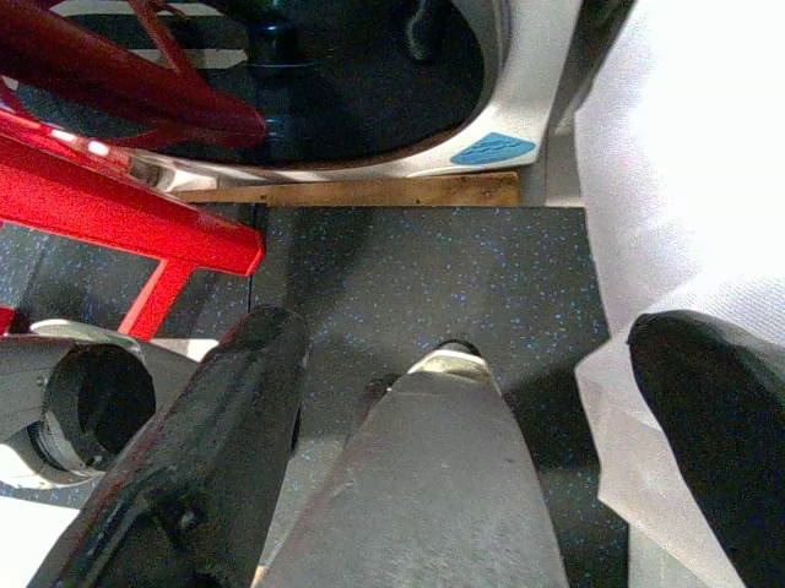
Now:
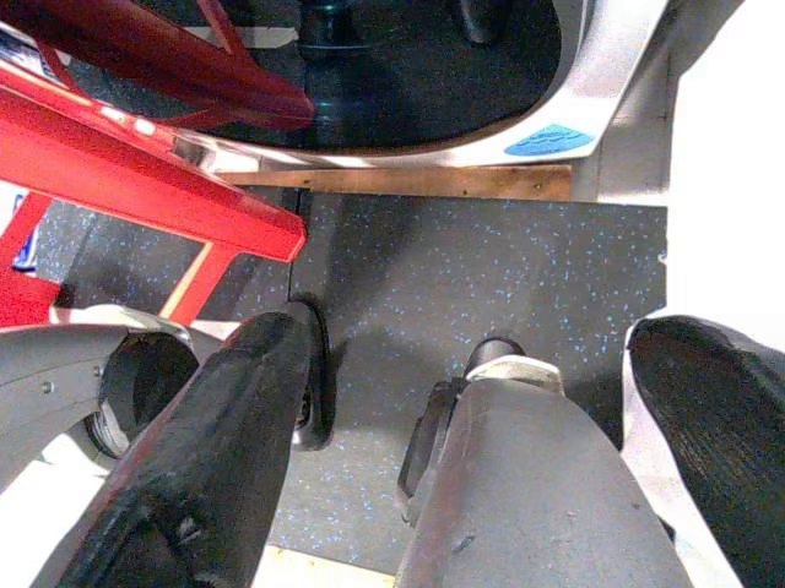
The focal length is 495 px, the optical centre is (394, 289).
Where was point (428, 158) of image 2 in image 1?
[379, 170]
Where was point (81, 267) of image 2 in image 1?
[36, 291]
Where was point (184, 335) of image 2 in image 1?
[135, 347]
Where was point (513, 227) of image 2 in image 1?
[463, 233]
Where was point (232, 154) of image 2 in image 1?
[189, 173]
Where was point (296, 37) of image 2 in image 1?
[245, 58]
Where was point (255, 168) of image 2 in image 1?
[213, 186]
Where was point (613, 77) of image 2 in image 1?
[539, 89]
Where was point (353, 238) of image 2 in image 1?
[310, 250]
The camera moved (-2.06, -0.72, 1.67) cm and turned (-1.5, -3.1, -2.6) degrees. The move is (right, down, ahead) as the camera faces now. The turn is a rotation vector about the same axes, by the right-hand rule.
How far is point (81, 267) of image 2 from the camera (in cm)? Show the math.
Match in image 1: (36, 291)
Lens distortion: small
Without the rotation = (36, 291) rotated by (1.5, 3.1, 2.6) degrees = (76, 263)
Shift in x = 76 − 81 = -5 px, too small to triangulate
Estimated depth ≈ 78.7 cm
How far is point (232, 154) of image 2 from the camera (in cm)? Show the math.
Match in image 1: (189, 173)
Lens distortion: small
Without the rotation = (189, 173) rotated by (1.5, 3.1, 2.6) degrees = (224, 153)
Shift in x = 224 − 232 = -8 px, too small to triangulate
Estimated depth ≈ 75.7 cm
